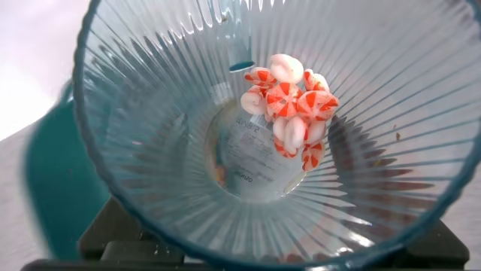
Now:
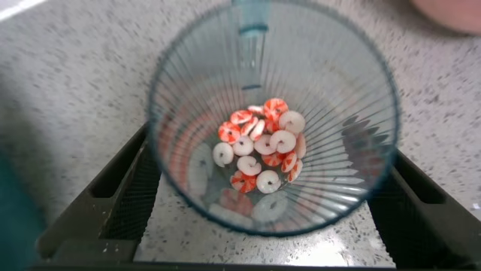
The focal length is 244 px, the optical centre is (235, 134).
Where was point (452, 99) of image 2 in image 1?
out of view
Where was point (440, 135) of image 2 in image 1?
out of view
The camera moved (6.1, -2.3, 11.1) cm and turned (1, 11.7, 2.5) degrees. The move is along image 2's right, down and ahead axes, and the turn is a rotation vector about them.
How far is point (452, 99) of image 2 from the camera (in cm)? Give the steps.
Same point in image 1: out of view, so can't triangulate
Depth ≈ 18.9 cm
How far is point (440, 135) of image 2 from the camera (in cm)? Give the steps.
Same point in image 1: out of view, so can't triangulate
Depth ≈ 18.3 cm
